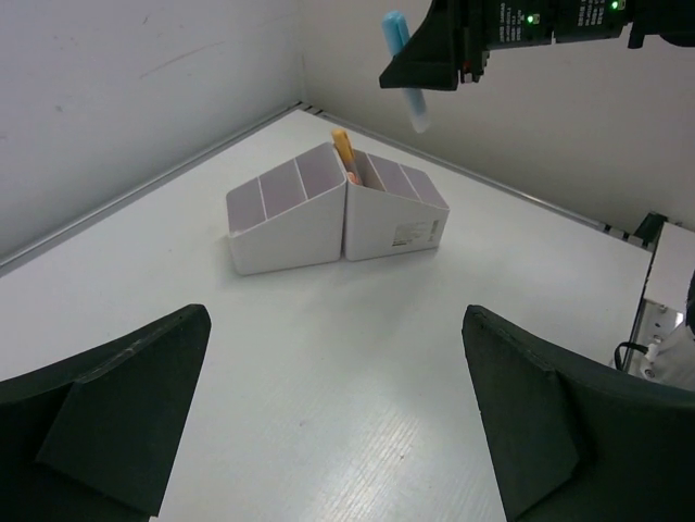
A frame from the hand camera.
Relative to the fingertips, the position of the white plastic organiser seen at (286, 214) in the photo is higher.
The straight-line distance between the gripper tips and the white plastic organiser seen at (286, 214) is 36.8 centimeters.
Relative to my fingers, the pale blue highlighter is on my right.
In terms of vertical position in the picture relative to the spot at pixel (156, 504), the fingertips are further up.
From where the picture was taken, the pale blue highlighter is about 39.1 centimeters away.
